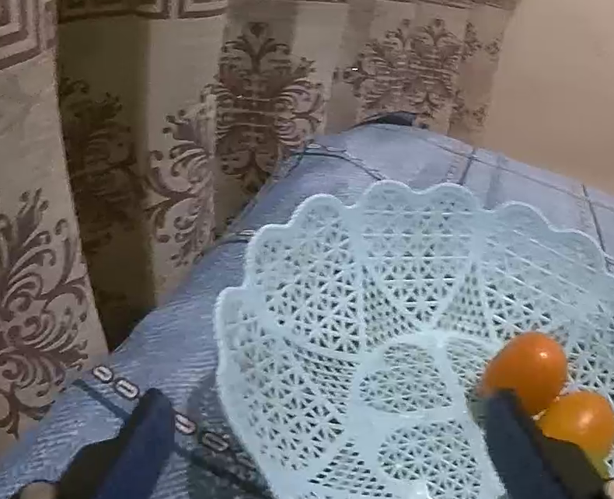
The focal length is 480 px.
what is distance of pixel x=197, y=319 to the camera 232 millimetres
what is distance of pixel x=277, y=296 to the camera 202 millimetres
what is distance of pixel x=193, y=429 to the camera 183 millimetres
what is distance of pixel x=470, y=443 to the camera 186 millimetres
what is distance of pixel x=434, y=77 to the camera 640 millimetres
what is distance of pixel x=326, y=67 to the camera 383 millimetres
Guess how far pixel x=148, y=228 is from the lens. 263 millimetres
